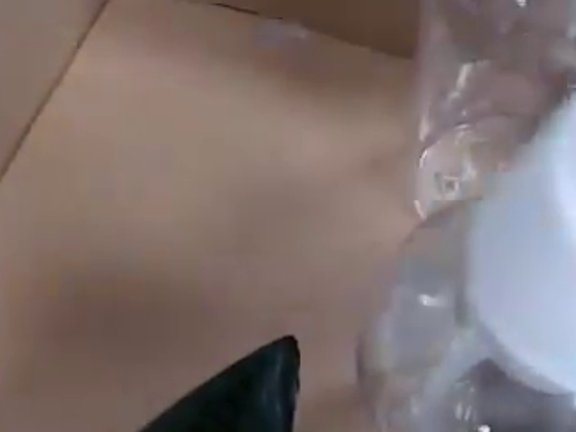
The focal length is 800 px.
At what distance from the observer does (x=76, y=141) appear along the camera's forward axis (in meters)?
0.204

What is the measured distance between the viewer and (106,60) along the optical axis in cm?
21.3

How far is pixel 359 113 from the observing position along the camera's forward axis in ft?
0.663

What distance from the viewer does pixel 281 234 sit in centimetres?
19.1

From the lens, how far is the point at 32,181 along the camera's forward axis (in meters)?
0.200

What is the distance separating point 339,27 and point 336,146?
0.104 ft

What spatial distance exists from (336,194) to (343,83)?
0.102ft

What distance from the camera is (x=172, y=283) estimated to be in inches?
7.37

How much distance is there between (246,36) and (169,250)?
0.062 meters

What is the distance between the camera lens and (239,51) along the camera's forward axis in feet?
0.691

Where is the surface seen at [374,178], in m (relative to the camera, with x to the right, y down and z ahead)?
(0.021, -0.009, 0.195)

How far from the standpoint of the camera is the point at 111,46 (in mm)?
214

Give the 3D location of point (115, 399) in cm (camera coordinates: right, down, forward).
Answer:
(-3.8, 4.1, 17.7)

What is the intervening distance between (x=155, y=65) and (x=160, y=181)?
1.32 inches

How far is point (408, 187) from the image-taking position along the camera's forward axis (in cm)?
19.1

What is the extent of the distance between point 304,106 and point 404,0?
3.6cm

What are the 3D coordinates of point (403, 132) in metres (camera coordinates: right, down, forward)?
(0.029, -0.021, 0.199)

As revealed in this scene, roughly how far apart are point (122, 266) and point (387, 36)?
0.284 feet
